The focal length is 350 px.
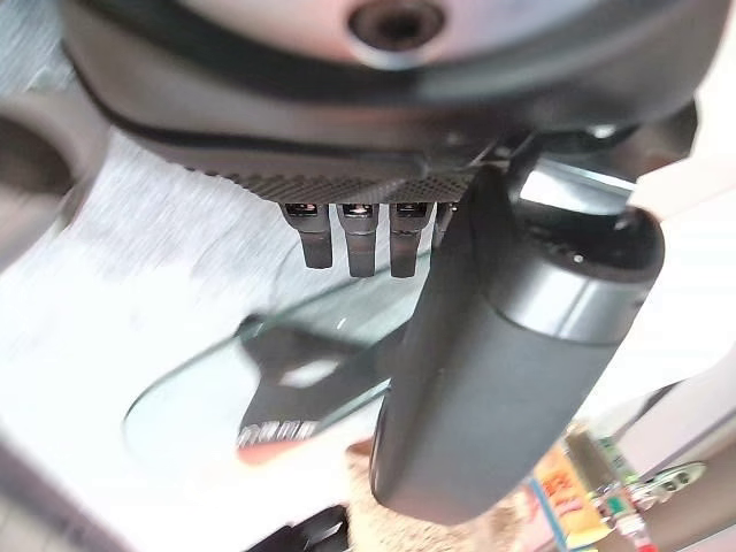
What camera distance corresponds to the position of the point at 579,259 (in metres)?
0.055

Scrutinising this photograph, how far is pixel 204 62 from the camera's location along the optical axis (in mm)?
46

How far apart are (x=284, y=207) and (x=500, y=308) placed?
0.338 feet

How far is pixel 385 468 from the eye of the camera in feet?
0.376

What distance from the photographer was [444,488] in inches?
4.16

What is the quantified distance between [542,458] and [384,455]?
0.050m

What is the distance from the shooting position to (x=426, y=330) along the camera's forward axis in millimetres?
86

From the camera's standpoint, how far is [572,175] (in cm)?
5.6

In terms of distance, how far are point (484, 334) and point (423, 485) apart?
66 millimetres

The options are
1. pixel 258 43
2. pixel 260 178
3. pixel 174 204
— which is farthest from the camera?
pixel 174 204

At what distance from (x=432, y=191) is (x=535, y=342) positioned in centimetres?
4.8

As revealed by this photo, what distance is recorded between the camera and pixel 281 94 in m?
0.050

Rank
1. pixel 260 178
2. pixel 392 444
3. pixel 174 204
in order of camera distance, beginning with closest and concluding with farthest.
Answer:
pixel 260 178, pixel 392 444, pixel 174 204

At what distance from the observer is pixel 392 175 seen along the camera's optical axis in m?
0.066

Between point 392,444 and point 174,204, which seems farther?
point 174,204

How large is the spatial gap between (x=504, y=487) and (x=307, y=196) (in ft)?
0.333

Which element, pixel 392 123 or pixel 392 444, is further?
pixel 392 444

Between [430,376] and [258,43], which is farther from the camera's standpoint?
[430,376]

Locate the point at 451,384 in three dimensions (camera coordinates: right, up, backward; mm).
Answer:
(14, -21, -78)

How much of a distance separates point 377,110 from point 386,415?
89 millimetres

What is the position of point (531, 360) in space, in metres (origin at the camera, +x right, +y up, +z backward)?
(0.027, -0.013, -0.065)

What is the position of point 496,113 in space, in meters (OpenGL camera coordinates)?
(0.016, 0.027, -0.052)

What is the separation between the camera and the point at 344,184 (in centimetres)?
9.5
